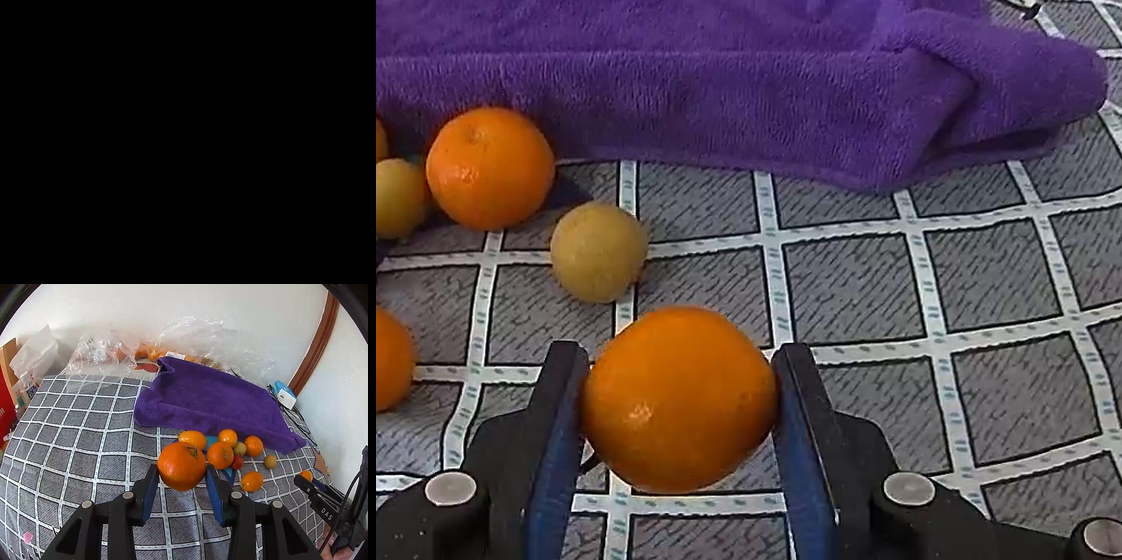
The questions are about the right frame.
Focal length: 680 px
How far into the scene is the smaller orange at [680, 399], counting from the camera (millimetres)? 99 millimetres
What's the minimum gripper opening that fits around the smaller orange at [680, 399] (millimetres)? 31 millimetres
